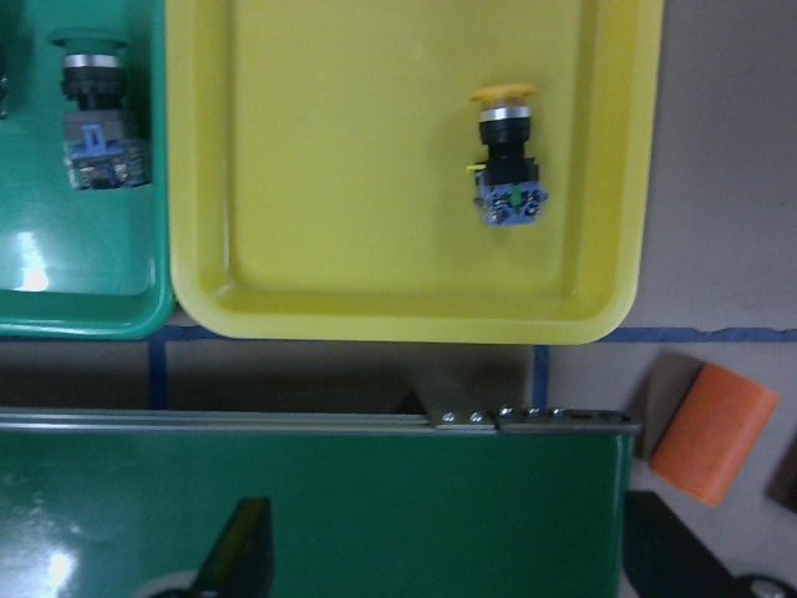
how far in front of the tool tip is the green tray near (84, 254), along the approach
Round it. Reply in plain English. Counting only the direction the gripper points, the green tray near (84, 254) is ahead of the jaw tips by 18 cm.
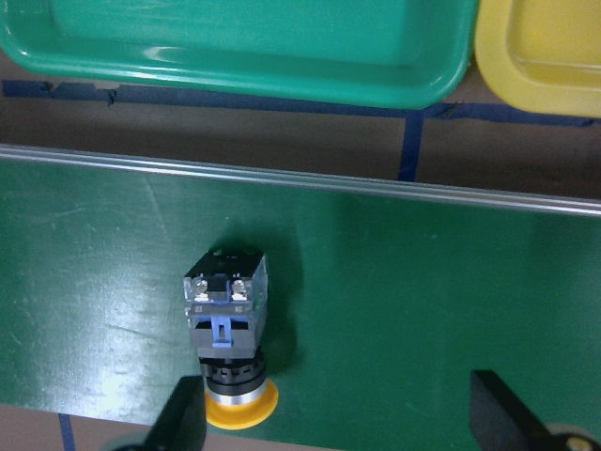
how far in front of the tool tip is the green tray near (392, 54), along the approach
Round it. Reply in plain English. Counting only the direction the gripper points, the green tray near (392, 54) is ahead of the jaw tips by 9 cm.
